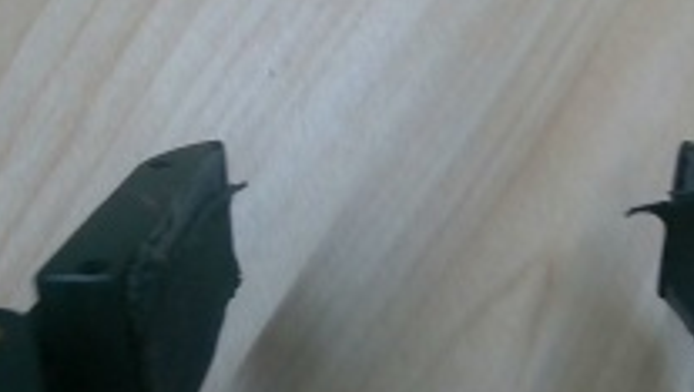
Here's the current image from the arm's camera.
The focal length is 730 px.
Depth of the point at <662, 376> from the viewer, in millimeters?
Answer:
106
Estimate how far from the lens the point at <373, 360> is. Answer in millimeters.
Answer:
111
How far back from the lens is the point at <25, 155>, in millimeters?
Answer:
133
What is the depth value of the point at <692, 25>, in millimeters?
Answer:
130
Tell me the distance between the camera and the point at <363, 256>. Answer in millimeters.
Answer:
118
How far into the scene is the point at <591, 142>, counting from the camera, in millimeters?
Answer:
123
